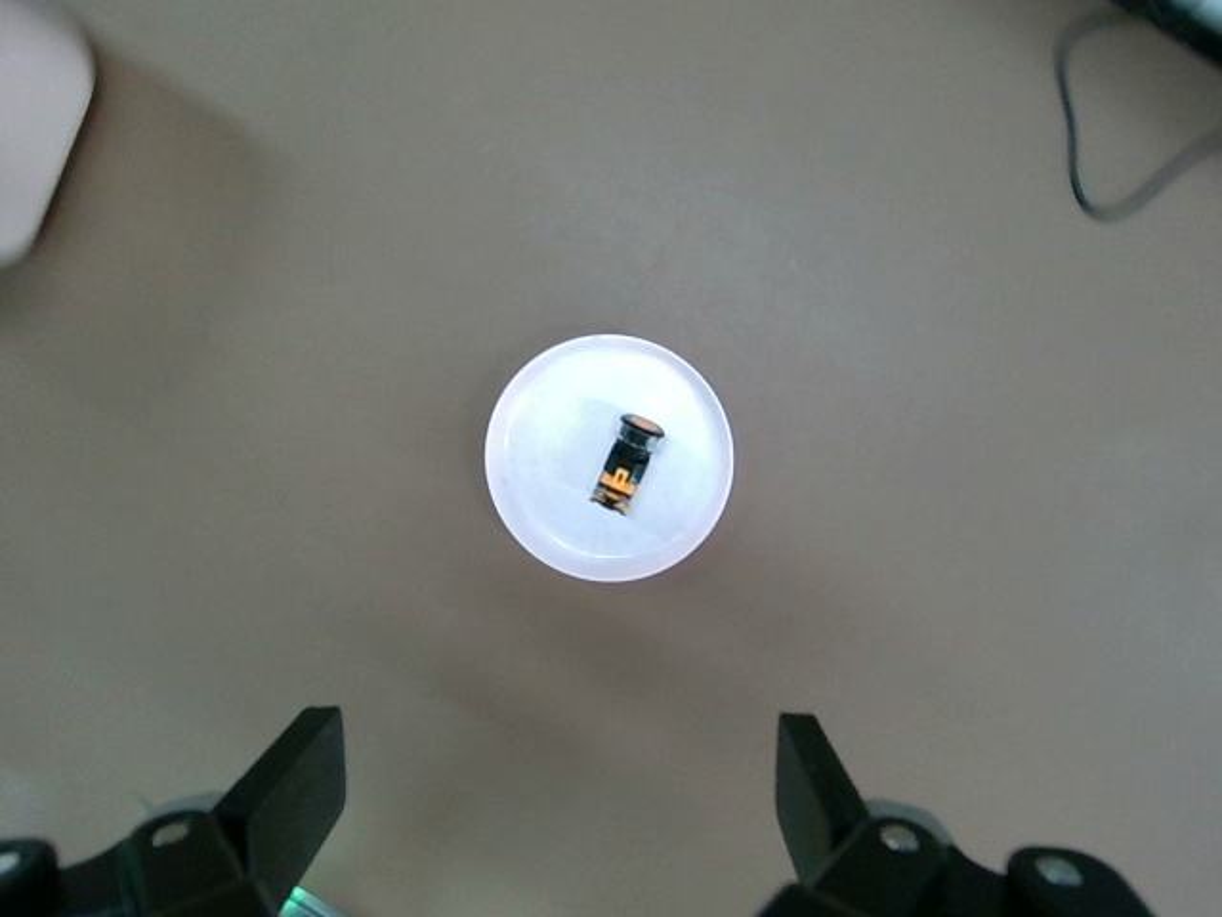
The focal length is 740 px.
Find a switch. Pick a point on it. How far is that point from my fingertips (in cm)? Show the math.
Where the fingertips would meet: at (567, 731), depth ≈ 16.4 cm
Switch: at (629, 461), depth ≈ 53.0 cm
Ahead = object depth - fingertip depth = 53.0 - 16.4 = 36.6 cm
Right of the fingertips ≈ 2.0 cm
Down from the fingertips ≈ -6.0 cm
Straight-line distance = √(ahead² + right² + down²) = √(36.6² + 2.0² + (-6.0)²) = 37.1 cm
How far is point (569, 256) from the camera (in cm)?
55.0
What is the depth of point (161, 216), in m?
0.571
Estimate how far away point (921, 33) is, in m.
0.510
